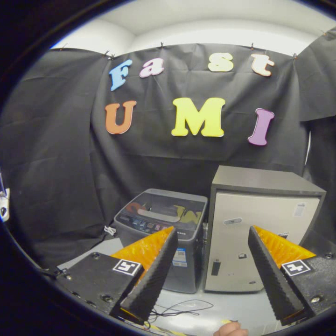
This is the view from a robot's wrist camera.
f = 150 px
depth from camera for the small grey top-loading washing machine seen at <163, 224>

about 62.8 centimetres

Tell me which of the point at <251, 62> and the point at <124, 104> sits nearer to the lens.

the point at <251, 62>

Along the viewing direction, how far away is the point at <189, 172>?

about 107.0 centimetres

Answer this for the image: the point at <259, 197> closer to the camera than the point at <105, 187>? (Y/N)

Y

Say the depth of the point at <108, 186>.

about 135.0 centimetres

